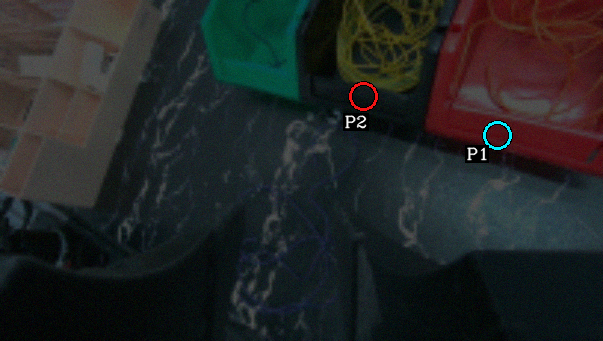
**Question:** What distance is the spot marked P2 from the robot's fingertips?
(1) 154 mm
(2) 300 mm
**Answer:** (1)

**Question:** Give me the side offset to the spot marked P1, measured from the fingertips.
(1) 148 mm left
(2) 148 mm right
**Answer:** (2)

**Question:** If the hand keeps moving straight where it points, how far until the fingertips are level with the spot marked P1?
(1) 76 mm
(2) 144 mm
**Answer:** (1)

